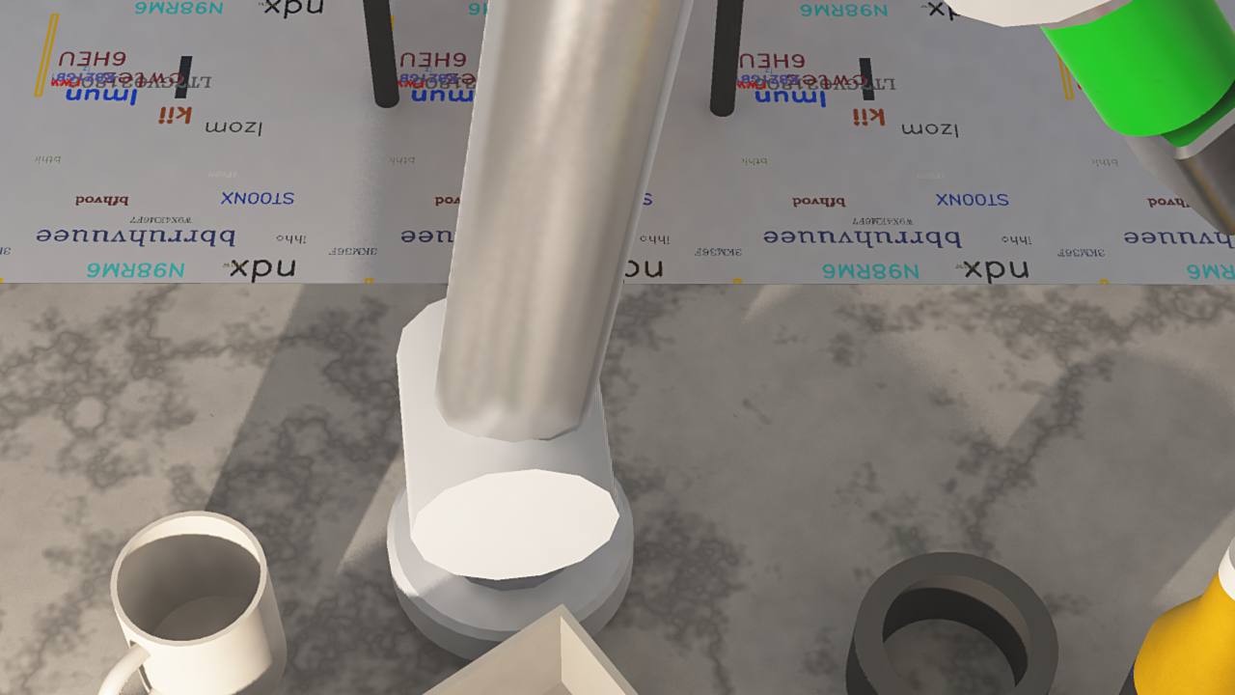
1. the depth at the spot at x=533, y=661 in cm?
About 104 cm.
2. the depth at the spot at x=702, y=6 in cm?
About 242 cm.
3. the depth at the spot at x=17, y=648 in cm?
About 109 cm.
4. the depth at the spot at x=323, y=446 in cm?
About 117 cm.
